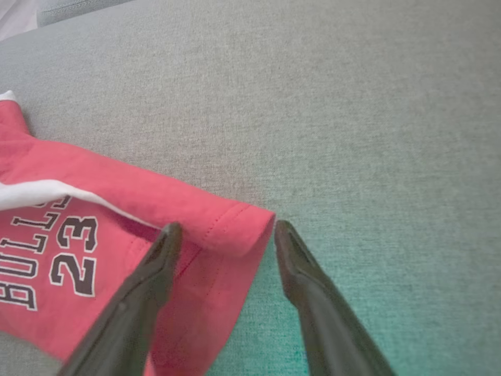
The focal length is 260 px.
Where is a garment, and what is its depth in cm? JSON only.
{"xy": [27, 218], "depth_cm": 13.4}
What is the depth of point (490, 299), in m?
0.104
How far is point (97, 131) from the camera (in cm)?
18.1
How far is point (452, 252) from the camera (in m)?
0.113
